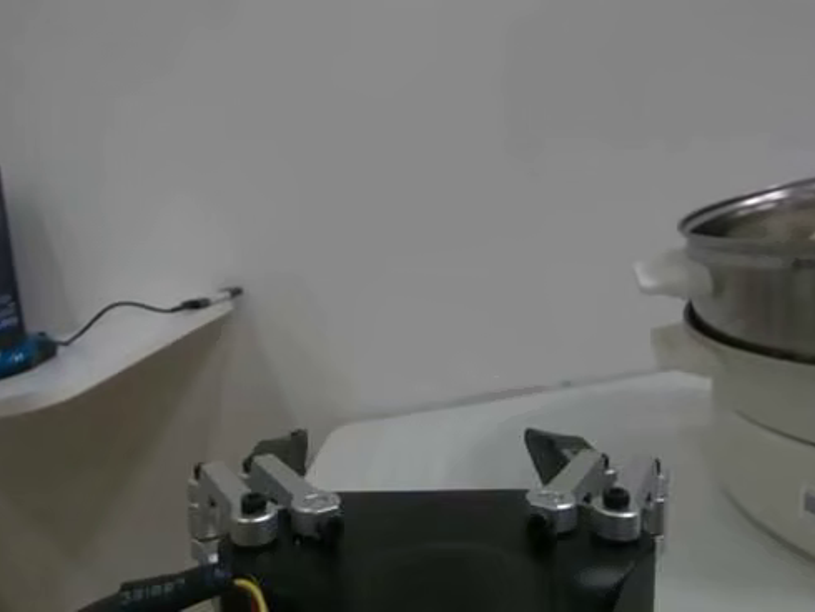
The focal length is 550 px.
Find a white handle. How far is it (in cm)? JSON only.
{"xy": [671, 275], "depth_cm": 39.1}
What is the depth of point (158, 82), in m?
0.723
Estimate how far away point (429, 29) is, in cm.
64.6
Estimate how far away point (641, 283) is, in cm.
40.0
